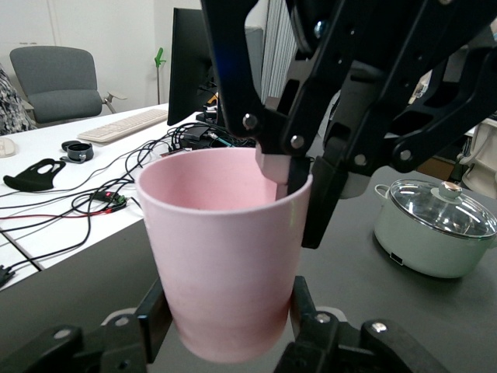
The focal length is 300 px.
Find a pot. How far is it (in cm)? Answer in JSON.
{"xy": [433, 229], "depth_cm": 62.2}
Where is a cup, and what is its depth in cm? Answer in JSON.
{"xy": [225, 241], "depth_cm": 9.5}
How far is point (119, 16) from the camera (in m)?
2.202
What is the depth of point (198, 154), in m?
0.149
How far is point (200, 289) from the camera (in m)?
0.108
